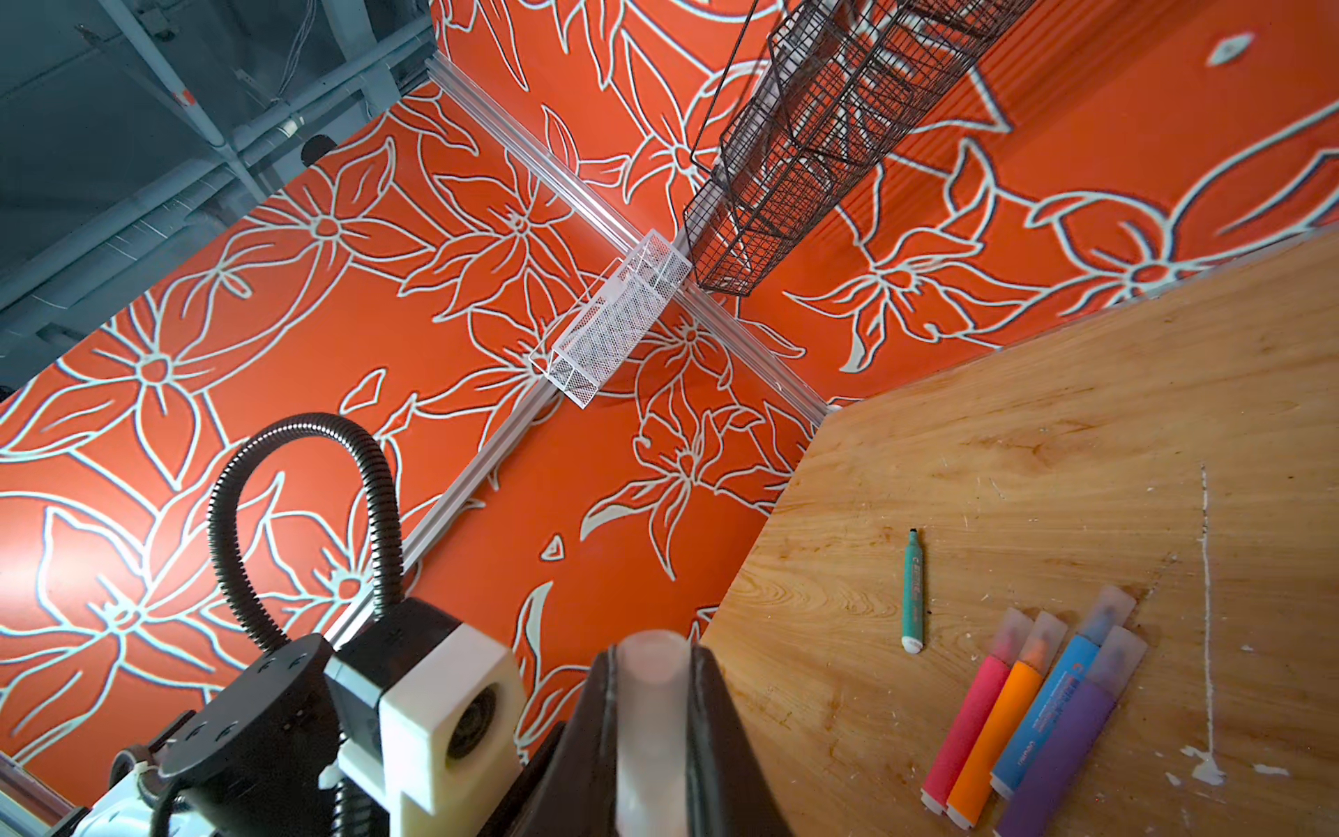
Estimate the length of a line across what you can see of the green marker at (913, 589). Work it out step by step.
Physical span ~ 11.6 cm
Edge pixels: (912, 653), (915, 529)
Apparent span = sqrt((915 - 912)**2 + (653 - 529)**2) = 124 px
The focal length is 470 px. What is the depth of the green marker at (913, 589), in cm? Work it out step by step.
Distance = focal length * physical span / apparent span = 470 * 11.6 / 124 = 44.0 cm
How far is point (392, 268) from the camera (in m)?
0.766
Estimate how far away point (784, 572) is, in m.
0.637
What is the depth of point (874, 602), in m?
0.462
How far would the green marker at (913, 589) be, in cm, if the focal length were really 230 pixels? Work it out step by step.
Distance = focal length * physical span / apparent span = 230 * 11.6 / 124 = 21.5 cm
